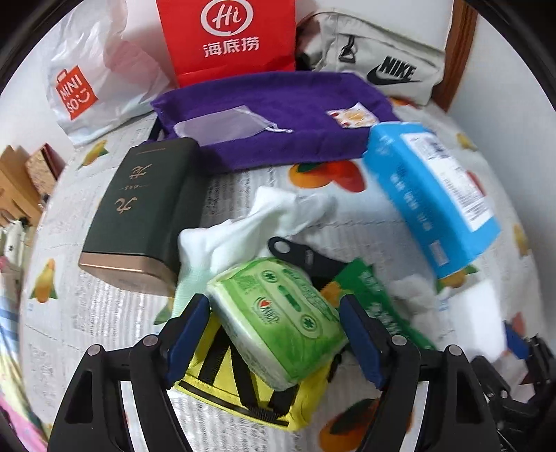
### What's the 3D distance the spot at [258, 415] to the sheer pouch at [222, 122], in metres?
Looks like 0.303 metres.

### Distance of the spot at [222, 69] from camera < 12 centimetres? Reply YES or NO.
NO.

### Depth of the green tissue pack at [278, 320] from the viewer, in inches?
The camera is 3.6 inches from the green tissue pack at [278, 320].

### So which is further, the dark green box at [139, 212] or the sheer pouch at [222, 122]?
The more distant is the sheer pouch.

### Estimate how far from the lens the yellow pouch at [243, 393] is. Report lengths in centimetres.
The camera is 10.1 centimetres from the yellow pouch at [243, 393].

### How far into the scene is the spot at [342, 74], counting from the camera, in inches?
I'd say 11.0 inches.

